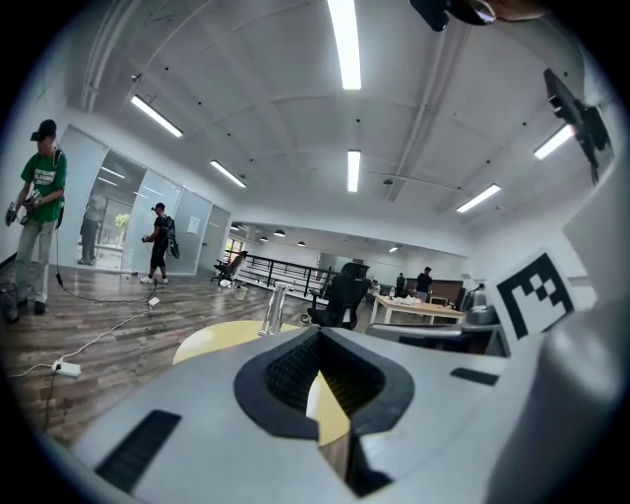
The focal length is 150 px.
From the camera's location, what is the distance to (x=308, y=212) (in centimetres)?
455.3

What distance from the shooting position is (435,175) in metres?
2.667

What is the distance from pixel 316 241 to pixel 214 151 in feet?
15.506

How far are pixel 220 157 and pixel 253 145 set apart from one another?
140.7cm

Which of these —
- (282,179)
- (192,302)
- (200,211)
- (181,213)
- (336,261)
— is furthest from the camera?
(336,261)

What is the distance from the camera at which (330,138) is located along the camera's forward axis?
2.752m

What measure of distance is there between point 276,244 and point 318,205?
9.054 ft

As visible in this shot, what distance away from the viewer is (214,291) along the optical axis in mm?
3012

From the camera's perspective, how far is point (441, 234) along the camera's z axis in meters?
3.676

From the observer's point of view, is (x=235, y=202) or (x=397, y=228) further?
(x=235, y=202)

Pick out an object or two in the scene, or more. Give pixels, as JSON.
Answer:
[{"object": "lamp", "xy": [272, 309]}]

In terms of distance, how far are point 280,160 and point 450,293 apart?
7140 mm

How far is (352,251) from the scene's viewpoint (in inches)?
222.26

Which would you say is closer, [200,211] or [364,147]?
[364,147]

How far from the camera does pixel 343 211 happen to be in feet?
14.239

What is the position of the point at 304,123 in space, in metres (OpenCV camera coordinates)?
(-0.269, -2.676, 2.496)

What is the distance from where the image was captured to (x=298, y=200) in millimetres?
4658

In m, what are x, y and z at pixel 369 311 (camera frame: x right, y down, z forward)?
(1.598, 1.818, 4.258)
